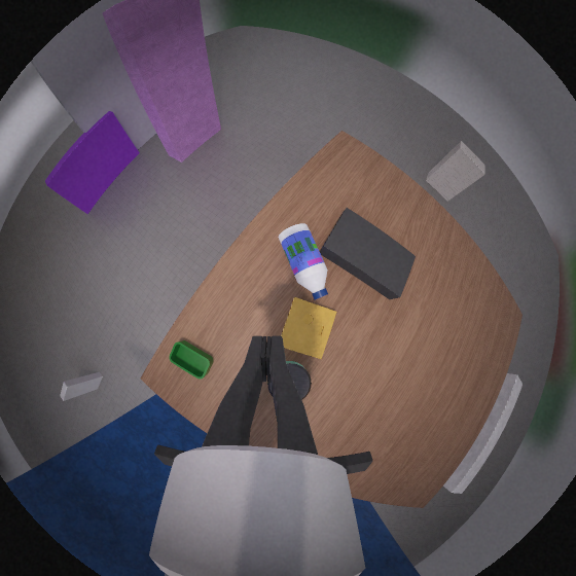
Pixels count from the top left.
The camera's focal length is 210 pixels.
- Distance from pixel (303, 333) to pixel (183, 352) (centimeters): 25.5 centimetres
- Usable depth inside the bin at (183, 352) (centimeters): 2.8 centimetres
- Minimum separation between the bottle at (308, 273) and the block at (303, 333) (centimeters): 0.8 centimetres
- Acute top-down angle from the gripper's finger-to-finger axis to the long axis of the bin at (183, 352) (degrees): 27°
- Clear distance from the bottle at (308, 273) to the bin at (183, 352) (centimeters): 23.1 centimetres
